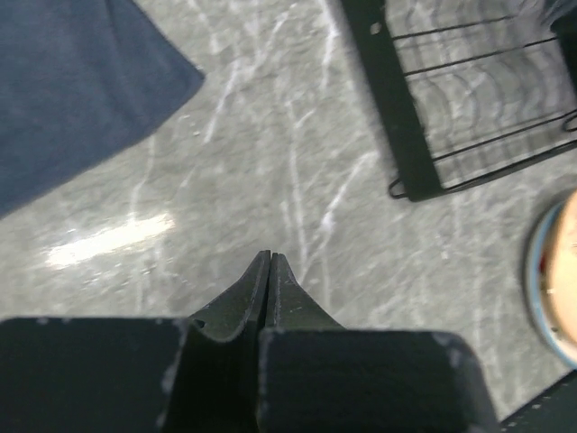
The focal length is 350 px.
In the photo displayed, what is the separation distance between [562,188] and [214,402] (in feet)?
1.70

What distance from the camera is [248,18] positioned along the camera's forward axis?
0.33 metres

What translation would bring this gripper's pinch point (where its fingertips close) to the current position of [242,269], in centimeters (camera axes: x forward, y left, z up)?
(15.4, 3.3, -2.6)

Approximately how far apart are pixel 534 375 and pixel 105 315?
1.449 ft

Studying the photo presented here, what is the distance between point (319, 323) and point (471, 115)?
1.317 ft

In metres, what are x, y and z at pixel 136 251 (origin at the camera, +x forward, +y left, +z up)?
(0.279, 0.120, -0.026)

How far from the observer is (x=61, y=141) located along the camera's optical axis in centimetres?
26.6

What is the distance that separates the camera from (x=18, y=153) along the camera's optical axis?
0.26 meters

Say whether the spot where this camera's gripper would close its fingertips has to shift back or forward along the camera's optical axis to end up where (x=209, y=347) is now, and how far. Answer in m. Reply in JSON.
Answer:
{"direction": "back", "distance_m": 0.107}

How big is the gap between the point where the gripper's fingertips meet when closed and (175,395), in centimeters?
11.4

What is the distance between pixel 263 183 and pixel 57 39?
0.20 m

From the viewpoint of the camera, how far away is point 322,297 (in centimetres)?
32.2

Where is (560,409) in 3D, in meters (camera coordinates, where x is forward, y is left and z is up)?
(0.389, -0.304, -0.212)

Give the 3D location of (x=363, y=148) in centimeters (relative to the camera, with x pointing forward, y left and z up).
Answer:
(35.1, -7.6, 7.0)

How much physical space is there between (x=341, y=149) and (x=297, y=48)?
0.11 m

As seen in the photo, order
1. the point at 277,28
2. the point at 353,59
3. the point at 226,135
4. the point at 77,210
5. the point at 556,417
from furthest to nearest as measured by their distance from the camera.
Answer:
the point at 556,417 > the point at 353,59 > the point at 277,28 > the point at 226,135 > the point at 77,210

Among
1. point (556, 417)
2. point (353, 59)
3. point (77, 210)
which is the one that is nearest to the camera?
point (77, 210)

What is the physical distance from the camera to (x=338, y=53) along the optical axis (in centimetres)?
35.3

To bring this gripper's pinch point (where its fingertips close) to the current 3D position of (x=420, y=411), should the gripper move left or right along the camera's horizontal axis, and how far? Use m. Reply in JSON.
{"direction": "right", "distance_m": 0.017}

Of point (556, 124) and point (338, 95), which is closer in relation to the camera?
point (338, 95)

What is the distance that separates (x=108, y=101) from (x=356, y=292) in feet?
0.88

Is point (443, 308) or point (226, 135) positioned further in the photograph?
point (443, 308)

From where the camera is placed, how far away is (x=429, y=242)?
14.28 inches

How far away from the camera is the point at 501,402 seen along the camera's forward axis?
14.59 inches

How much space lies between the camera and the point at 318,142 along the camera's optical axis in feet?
1.10

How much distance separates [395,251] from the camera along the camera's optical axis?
1.147ft
